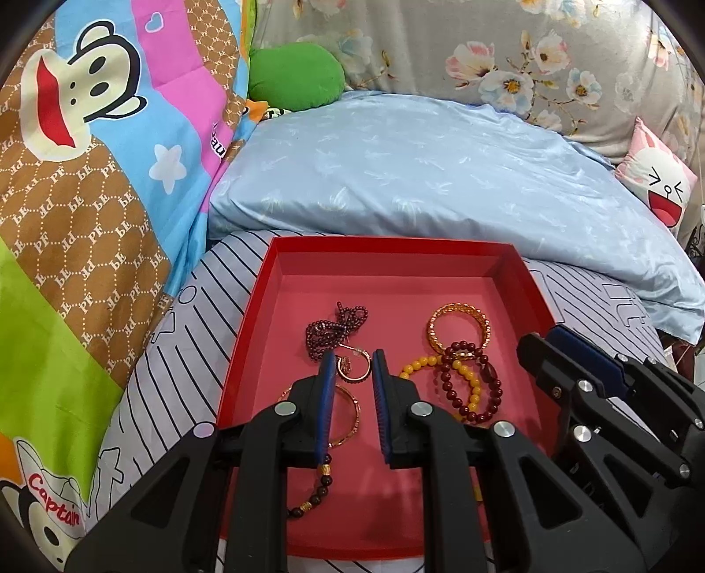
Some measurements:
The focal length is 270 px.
(1) Point (362, 479) — depth? A rough figure will do. Tell me briefly.
Solution: It's roughly 15 centimeters from the lens.
(2) Calculate the distance from point (500, 132) to point (283, 278). A rough figure will do. Tell me briefly.
Solution: Around 75 centimeters.
(3) What's the distance to point (189, 414) from the camera position? A rough figure will do. Tell me briefly.
Solution: Somewhere near 17 centimeters.
(4) Distance from point (532, 154) to point (362, 479)? A rough figure will do. Tell me briefly.
Solution: That's roughly 76 centimeters.
(5) Distance of point (500, 132) from the lens? A rough figure will do. Tell me briefly.
Solution: Its depth is about 61 centimeters.
